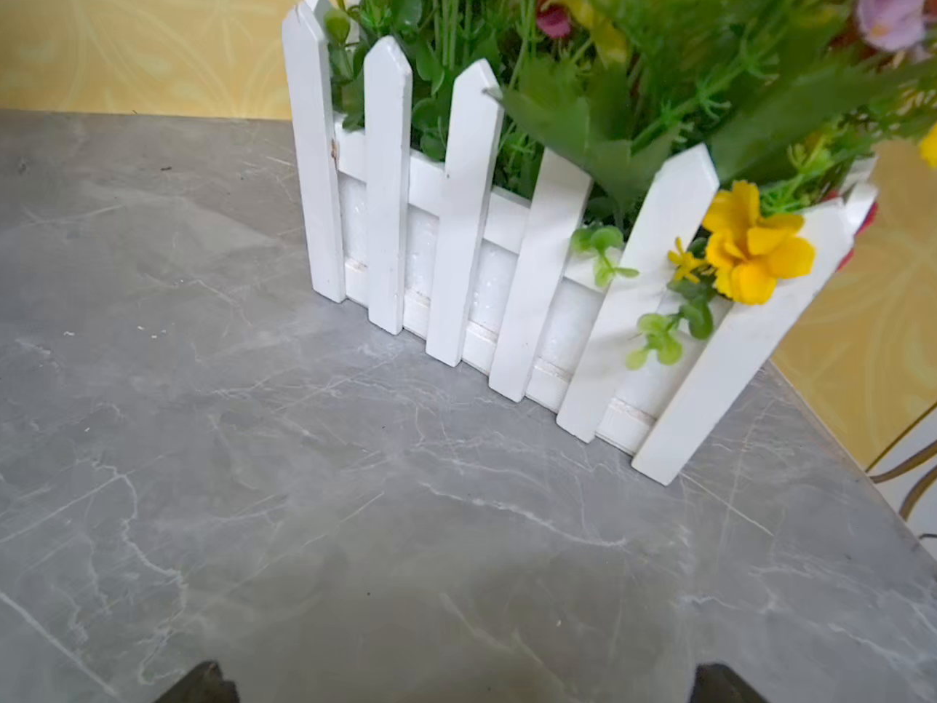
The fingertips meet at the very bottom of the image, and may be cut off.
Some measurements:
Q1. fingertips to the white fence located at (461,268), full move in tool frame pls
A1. The white fence located at (461,268) is 0.2 cm right, 4.5 cm up and 14.8 cm forward.

